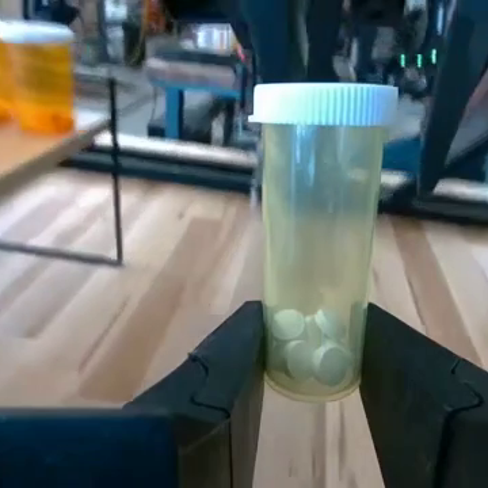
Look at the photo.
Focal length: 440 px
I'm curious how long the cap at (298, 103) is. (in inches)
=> about 1.0in
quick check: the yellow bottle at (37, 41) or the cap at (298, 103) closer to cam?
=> the cap
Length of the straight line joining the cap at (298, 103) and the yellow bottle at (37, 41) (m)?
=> about 0.274m
